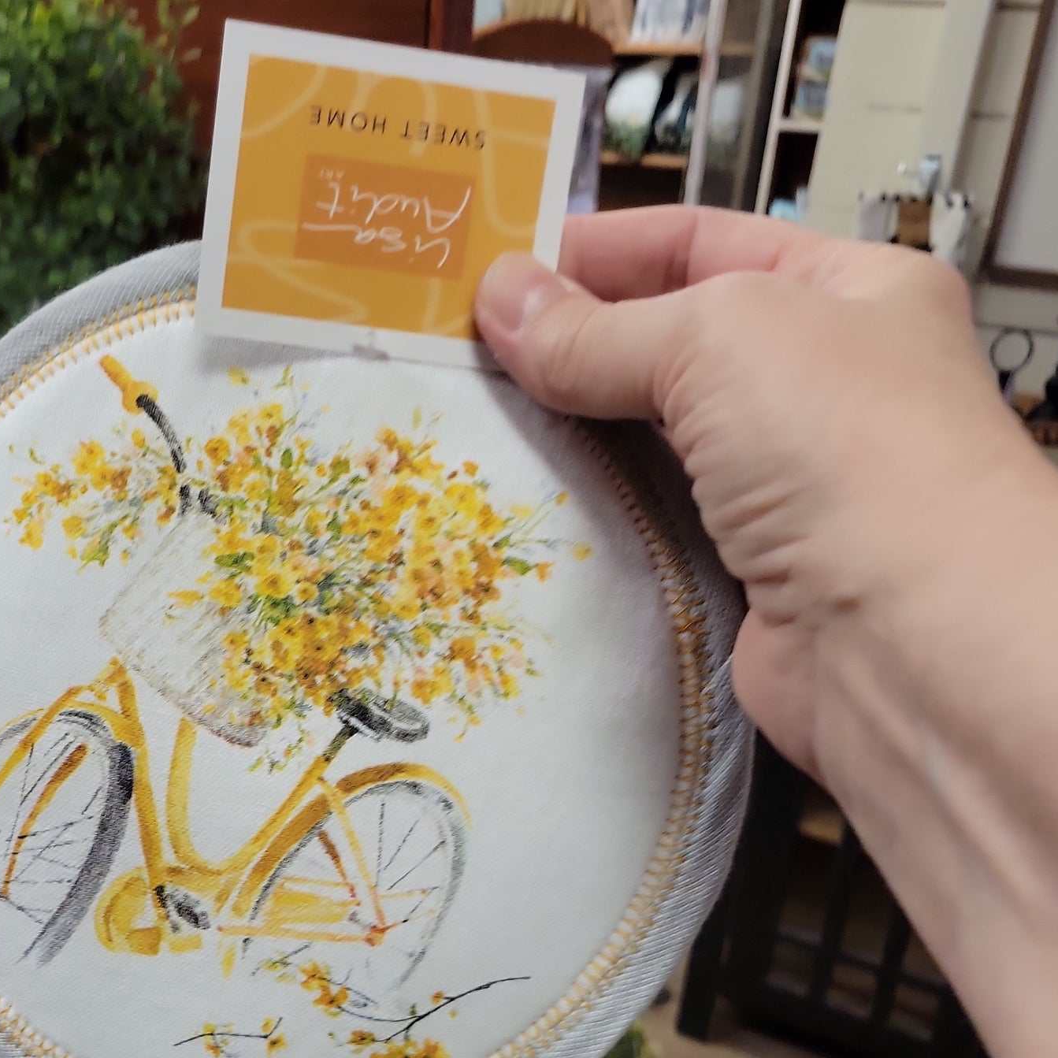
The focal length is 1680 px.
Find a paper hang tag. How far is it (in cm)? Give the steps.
Position in the image: (376, 189)
Edge pixels: (205, 239), (576, 131)
Apparent size = √((576 - 205)² + (239 - 131)²) = 386 px
Physical size ≈ 5.7 cm
Depth = focal length × physical size / apparent size = 1680 × 5.7 / 386 = 24.8 cm
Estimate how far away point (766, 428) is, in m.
0.245
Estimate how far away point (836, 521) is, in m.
0.247
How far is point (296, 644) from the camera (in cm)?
27.6
